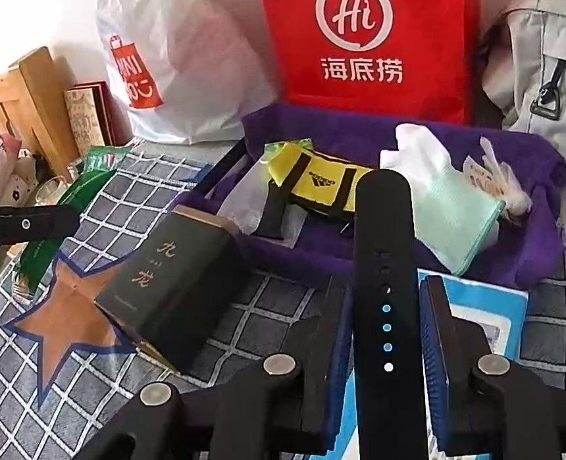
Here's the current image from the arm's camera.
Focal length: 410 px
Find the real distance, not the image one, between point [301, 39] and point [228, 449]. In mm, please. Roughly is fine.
It comes to 438 mm.
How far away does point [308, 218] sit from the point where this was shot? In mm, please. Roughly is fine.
Maybe 384 mm.
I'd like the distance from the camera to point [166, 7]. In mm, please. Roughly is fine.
389 mm from the camera.
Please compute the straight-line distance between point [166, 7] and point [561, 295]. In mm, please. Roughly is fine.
477 mm
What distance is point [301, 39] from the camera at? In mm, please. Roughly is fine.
Approximately 422 mm.
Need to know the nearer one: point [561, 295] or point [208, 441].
That would be point [208, 441].
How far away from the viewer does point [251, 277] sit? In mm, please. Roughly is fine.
It's roughly 361 mm from the lens.
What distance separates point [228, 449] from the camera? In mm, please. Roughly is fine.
62 mm, roughly.
